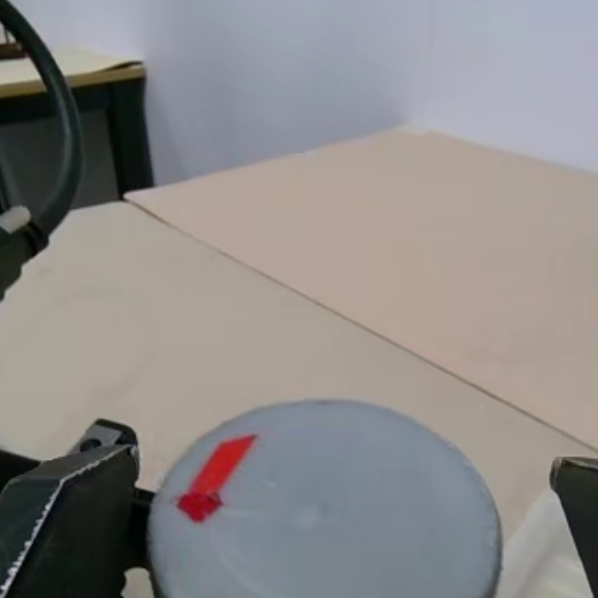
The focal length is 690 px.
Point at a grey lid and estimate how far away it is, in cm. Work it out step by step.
Pixel: (321, 595)
Opposite edges: (150, 558), (499, 558)
Size in pixels = 499 − 150 = 349 px
Real size ≈ 4.6 cm
Depth = focal length × real size ÷ size in pixels = 690 × 4.6 ÷ 349 = 9.1 cm
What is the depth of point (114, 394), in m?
0.388
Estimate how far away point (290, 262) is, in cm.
53.0
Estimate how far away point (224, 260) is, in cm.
54.2
